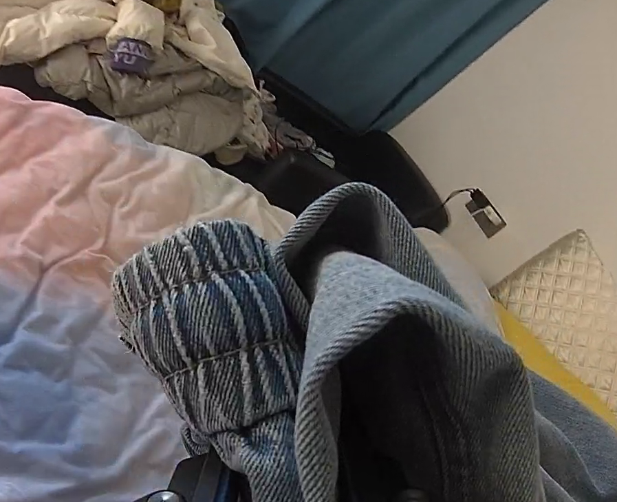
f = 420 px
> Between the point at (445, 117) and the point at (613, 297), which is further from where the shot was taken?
The point at (445, 117)
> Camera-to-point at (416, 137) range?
1.73 m
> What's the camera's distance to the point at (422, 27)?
1.49 m
